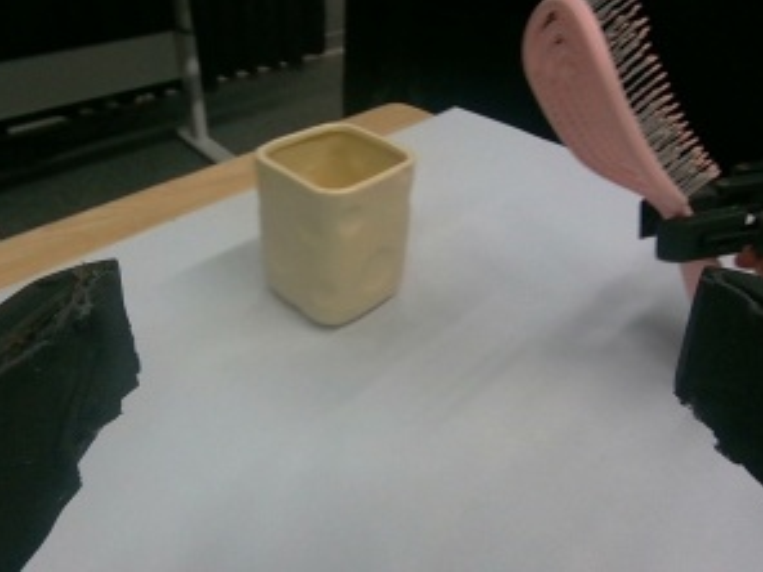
Q: Suppose you tipped the photo onto its side so its top edge faced right. Which of the pink hairbrush or the cream square cup would sit nearer the right edge?
a. the cream square cup
b. the pink hairbrush
A: b
Q: After rotating the image a quarter turn to the left, would the pink hairbrush sit above or below the cream square cup?
a. above
b. below
A: a
Q: If the cream square cup is nudged a bit to the left in the camera view, does the horizontal gap between it and the pink hairbrush shrink?
a. yes
b. no
A: b
Q: Reading the picture as a north-up map, is the pink hairbrush further south than the cream square cup?
a. no
b. yes
A: a
